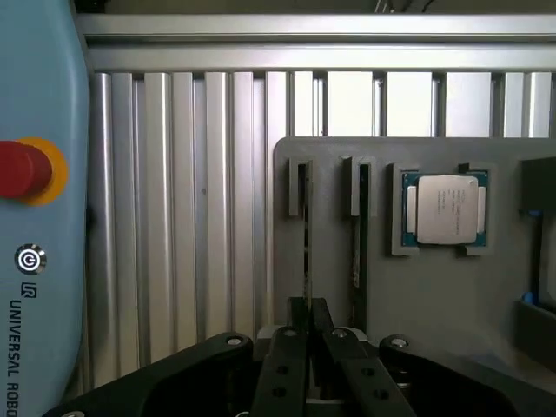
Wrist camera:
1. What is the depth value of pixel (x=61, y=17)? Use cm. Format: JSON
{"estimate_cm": 18.5}
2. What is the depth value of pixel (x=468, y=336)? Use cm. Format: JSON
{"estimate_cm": 22.5}
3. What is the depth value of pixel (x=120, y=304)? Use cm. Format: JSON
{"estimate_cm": 23.2}
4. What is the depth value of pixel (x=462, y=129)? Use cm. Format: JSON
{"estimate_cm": 22.5}
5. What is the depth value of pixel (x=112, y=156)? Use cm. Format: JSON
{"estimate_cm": 22.9}
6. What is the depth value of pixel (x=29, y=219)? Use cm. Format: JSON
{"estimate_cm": 18.8}
